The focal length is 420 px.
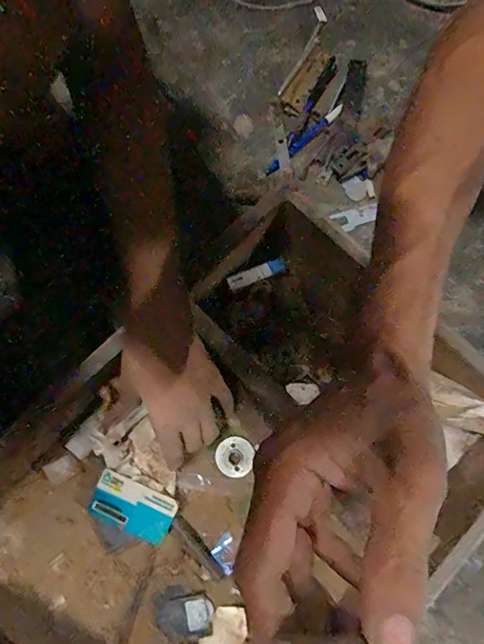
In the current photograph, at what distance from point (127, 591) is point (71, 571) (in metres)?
0.061

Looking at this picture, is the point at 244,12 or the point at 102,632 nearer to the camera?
the point at 102,632

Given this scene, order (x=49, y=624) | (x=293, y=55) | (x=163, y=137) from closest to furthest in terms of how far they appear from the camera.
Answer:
(x=49, y=624), (x=163, y=137), (x=293, y=55)

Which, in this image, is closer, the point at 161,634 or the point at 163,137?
the point at 161,634

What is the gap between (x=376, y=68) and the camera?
0.572 m

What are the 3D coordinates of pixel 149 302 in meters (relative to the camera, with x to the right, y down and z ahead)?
(-0.107, -0.023, 0.487)

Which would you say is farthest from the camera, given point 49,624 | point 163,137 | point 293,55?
point 293,55

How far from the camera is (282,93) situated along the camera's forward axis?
57.0 cm

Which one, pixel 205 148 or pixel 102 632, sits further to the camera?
pixel 205 148

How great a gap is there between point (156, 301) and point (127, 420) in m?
0.137

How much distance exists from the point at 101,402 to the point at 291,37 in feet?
1.819

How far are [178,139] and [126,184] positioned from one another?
3.88 inches

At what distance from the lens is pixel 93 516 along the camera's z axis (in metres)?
0.442

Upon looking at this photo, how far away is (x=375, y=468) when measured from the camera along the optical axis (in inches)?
6.65

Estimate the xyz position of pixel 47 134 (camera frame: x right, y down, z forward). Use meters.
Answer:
(-0.211, -0.203, 0.456)

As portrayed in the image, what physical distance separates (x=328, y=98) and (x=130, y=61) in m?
0.260

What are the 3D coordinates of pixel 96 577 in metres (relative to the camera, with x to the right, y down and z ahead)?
(-0.149, 0.264, 0.434)

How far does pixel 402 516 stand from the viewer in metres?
0.158

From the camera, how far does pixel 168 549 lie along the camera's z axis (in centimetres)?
43.8

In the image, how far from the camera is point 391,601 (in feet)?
0.482

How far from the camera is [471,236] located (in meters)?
0.529

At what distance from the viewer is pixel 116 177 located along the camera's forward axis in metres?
0.484

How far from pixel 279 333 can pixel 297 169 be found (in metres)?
0.226
